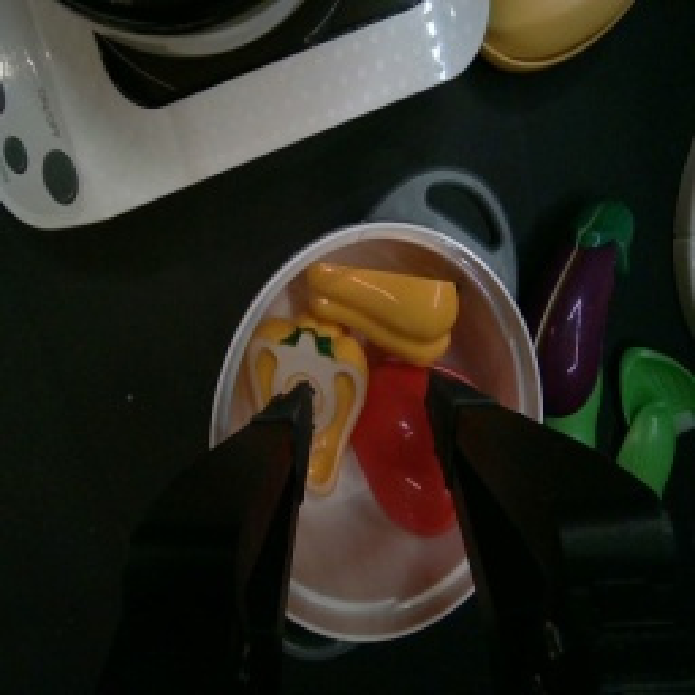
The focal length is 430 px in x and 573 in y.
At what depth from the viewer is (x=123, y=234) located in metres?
0.175

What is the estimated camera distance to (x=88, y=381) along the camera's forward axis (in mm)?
180

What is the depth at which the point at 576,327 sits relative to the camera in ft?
0.624

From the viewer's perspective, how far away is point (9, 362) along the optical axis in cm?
17.3

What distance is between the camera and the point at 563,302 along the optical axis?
19.1 cm

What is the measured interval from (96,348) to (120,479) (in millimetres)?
45

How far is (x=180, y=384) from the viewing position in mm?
187

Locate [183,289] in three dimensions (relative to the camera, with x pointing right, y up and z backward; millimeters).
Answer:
(-71, 18, -182)

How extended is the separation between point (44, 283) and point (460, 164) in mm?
181

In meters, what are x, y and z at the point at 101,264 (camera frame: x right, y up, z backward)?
(-0.102, 0.025, -0.175)

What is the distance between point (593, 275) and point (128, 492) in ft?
0.727

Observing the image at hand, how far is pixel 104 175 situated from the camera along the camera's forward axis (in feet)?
0.490

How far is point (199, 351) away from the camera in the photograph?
18.6 cm

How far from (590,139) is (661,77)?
0.140 feet
